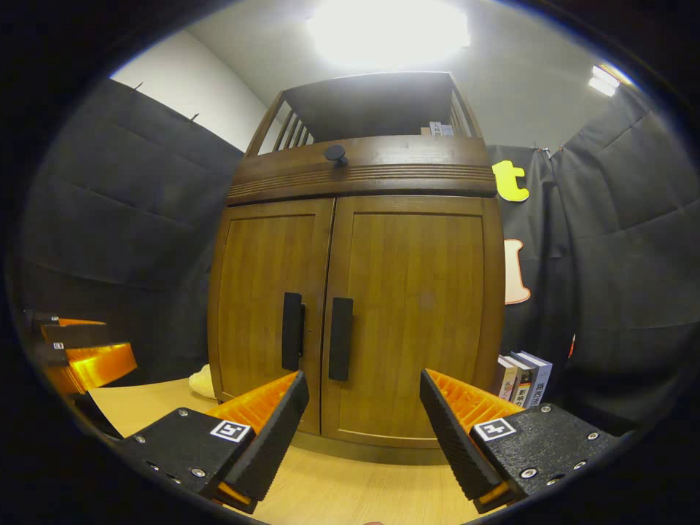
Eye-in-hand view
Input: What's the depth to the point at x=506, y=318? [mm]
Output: That's 739 mm.
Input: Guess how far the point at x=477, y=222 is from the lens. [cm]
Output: 32.3 cm or so.
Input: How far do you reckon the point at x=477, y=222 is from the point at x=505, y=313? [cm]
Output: approx 66.0 cm
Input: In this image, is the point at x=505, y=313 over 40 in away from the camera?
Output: no
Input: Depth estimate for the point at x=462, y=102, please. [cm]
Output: 42.6 cm or so.
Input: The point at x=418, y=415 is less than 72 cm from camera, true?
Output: yes
